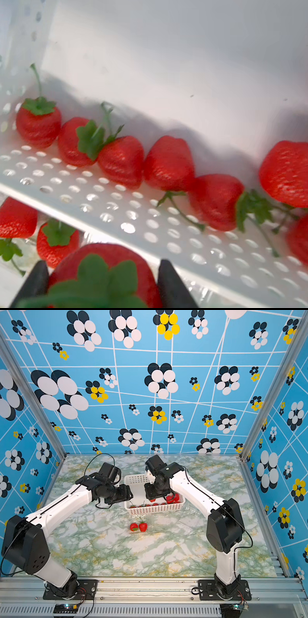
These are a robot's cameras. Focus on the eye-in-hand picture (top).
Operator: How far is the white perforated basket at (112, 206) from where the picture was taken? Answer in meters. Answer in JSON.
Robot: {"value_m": 0.191}
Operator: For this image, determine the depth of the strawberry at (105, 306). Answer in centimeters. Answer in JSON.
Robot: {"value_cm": 7.0}
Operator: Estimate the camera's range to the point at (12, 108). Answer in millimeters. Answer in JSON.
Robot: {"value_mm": 199}
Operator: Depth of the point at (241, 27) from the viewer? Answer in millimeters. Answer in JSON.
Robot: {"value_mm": 214}
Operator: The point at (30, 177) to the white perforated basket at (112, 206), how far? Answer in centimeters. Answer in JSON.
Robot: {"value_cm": 6.3}
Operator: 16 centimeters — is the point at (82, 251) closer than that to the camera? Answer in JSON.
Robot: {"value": true}
